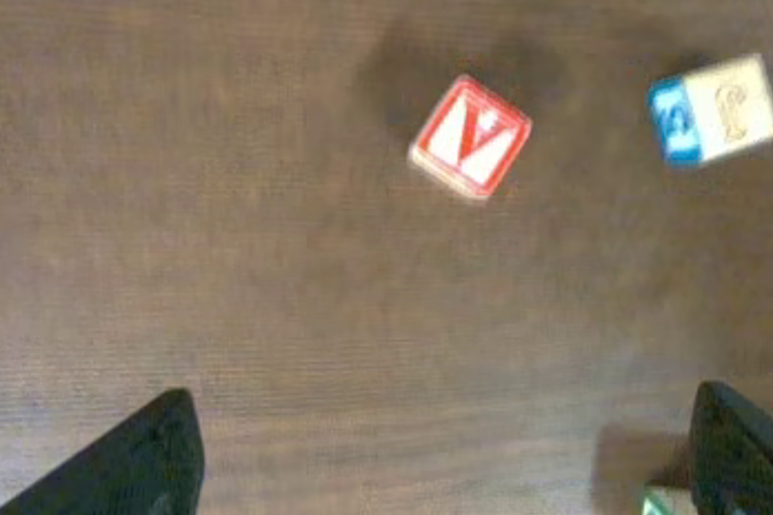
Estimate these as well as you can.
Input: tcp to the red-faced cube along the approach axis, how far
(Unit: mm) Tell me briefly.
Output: Around 149 millimeters forward.
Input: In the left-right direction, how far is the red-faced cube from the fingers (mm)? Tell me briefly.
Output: Close to 8 millimeters right.
